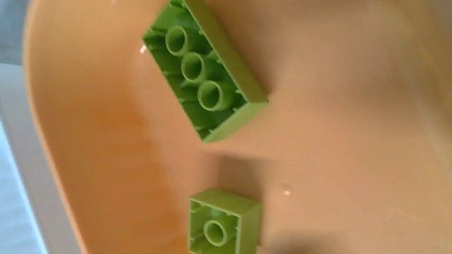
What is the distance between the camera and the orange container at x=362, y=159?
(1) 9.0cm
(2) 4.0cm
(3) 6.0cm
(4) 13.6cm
(4)
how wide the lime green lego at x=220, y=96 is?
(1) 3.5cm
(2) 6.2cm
(1)
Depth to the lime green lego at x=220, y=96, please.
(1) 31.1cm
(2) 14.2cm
(2)
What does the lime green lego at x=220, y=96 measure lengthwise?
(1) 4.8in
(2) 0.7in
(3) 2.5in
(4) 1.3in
(3)
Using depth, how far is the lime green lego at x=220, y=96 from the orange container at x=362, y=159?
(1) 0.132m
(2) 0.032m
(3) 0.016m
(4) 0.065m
(4)
